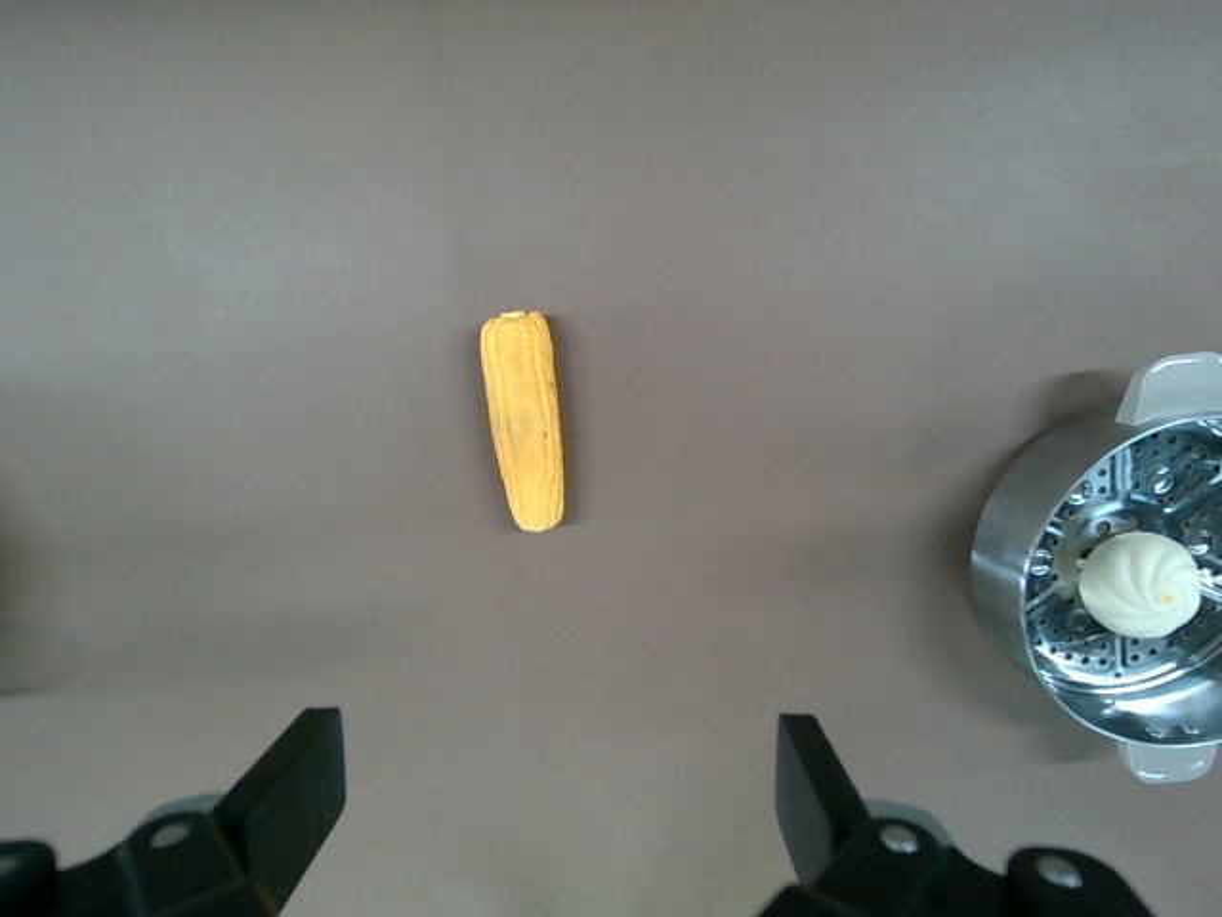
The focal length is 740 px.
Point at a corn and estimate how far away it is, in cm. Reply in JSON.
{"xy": [516, 339], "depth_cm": 50.0}
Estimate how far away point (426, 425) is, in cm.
55.8
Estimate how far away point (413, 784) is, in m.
0.619
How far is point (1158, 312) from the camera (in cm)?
53.6
